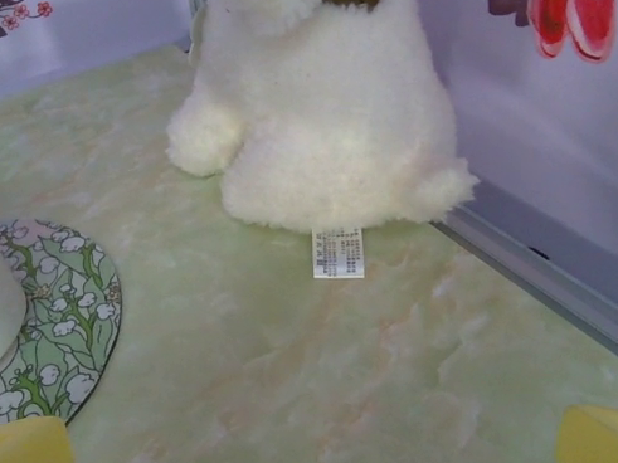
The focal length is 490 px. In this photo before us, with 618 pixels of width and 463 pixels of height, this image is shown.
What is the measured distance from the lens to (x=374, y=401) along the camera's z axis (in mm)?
200

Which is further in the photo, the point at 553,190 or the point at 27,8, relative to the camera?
the point at 27,8

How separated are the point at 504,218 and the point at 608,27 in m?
0.132

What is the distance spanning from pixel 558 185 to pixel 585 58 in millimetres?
74

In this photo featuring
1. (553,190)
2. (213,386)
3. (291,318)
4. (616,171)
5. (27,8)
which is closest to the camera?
(213,386)

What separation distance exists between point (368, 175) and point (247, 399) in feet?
0.373

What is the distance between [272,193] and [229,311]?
0.062 m

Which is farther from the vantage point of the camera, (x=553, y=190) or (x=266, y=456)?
(x=553, y=190)

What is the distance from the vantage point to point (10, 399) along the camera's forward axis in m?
0.204

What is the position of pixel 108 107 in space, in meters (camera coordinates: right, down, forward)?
(-0.161, -0.099, 0.392)

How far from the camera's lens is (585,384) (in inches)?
7.96

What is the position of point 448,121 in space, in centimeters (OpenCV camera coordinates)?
(7.1, -5.6, 25.2)

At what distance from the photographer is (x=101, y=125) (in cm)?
37.2

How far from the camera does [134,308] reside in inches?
9.49

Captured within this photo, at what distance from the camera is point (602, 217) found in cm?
27.4

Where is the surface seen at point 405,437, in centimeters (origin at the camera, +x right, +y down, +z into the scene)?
(3.8, 8.0, 18.9)

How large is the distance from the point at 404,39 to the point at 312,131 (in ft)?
0.198

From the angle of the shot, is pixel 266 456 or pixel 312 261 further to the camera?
pixel 312 261

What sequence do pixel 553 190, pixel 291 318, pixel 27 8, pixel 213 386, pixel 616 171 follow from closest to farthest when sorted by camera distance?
pixel 213 386
pixel 291 318
pixel 616 171
pixel 553 190
pixel 27 8

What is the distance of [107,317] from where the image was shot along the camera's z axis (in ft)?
0.773

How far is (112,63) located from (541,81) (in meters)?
0.367

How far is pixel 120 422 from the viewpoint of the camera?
198 mm

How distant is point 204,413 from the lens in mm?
199
